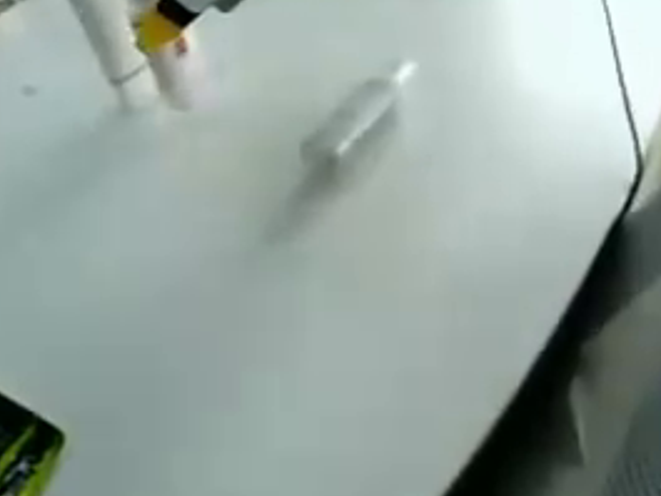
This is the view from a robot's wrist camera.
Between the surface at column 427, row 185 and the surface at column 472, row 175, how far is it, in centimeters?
3 cm.
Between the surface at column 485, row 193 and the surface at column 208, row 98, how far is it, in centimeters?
24 cm.
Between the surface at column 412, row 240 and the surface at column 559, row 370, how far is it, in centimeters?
10 cm.
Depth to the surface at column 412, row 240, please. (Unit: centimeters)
28 cm.
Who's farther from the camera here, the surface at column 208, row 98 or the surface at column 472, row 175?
The surface at column 208, row 98.
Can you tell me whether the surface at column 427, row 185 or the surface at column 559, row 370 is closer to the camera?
The surface at column 559, row 370.
